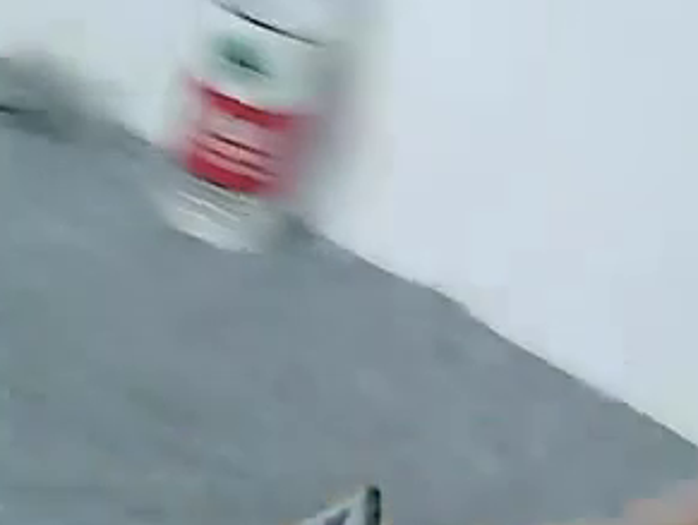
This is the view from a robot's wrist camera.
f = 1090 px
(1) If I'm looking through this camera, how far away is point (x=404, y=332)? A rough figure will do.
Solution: 56 cm
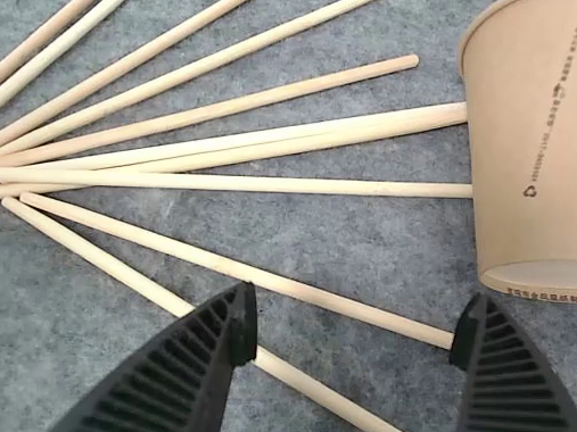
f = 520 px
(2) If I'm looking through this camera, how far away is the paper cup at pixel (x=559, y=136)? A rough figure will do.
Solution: 14 cm
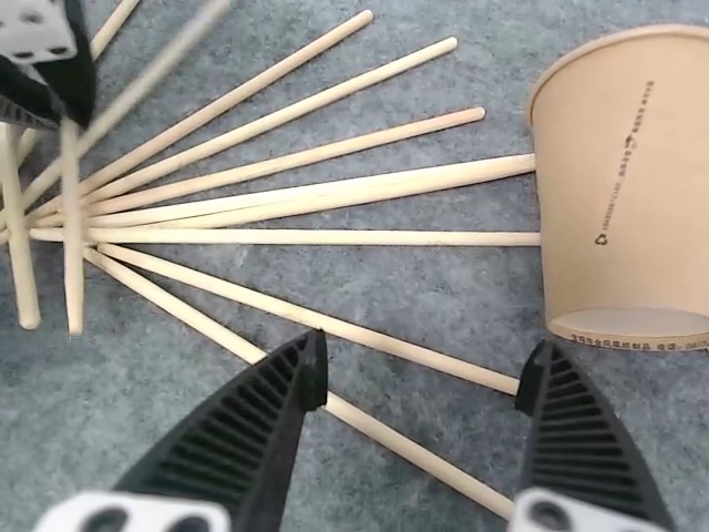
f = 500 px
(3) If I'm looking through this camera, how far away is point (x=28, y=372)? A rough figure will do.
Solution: 17 cm
